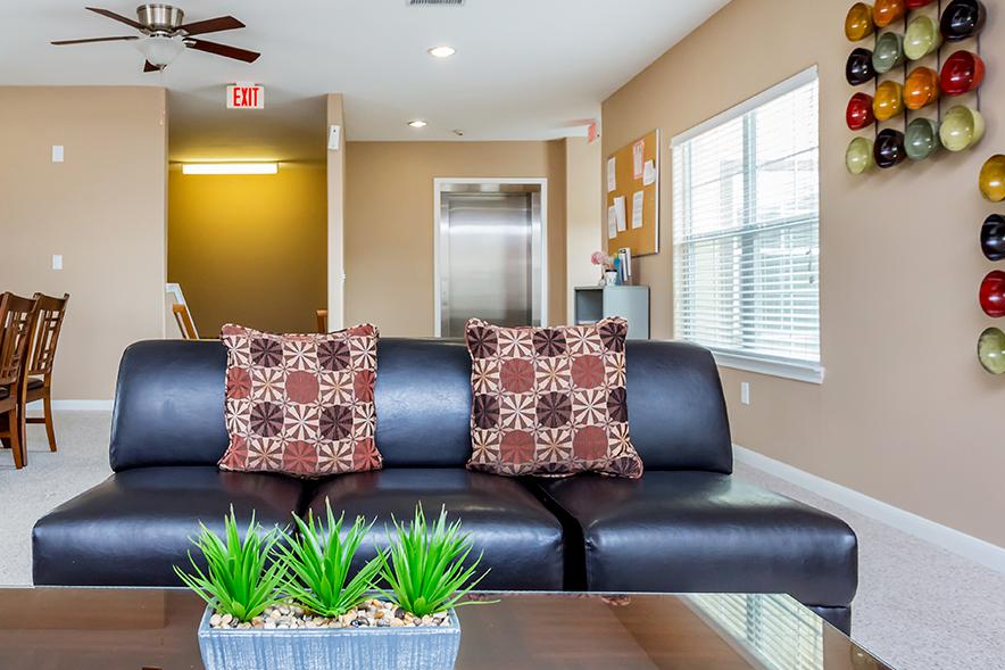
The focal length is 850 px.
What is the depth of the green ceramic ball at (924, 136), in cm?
312.5
